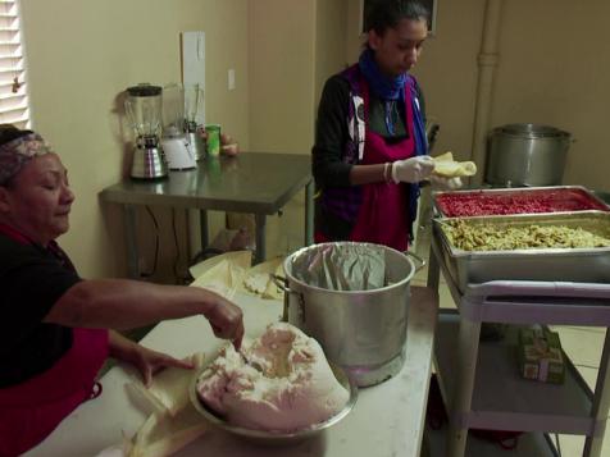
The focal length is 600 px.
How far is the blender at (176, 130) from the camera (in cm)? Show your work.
Edges: (165, 86), (184, 170)
Actual span ≈ 36.8 cm
Apparent span = sqrt((184 - 165)^2 + (170 - 86)^2) = 86 px
Distance from the camera = focal length * actual span / apparent span = 600 * 36.8 / 86 = 256.7 cm
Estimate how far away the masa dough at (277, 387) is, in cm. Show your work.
Edges: (195, 388), (347, 388)
Actual span ≈ 24.1 cm
Apparent span = 347 - 195 = 152 px
Distance from the camera = focal length * actual span / apparent span = 600 * 24.1 / 152 = 95.1 cm
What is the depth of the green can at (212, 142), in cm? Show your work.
Edges: (213, 124), (212, 156)
Actual span ≈ 15.4 cm
Apparent span = sqrt((213 - 212)^2 + (156 - 124)^2) = 32 px
Distance from the camera = focal length * actual span / apparent span = 600 * 15.4 / 32 = 288.8 cm
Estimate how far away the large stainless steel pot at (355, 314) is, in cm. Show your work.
Edges: (360, 242), (361, 388)
Actual span ≈ 26.4 cm
Apparent span = sqrt((361 - 360)^2 + (388 - 242)^2) = 146 px
Distance from the camera = focal length * actual span / apparent span = 600 * 26.4 / 146 = 108.5 cm
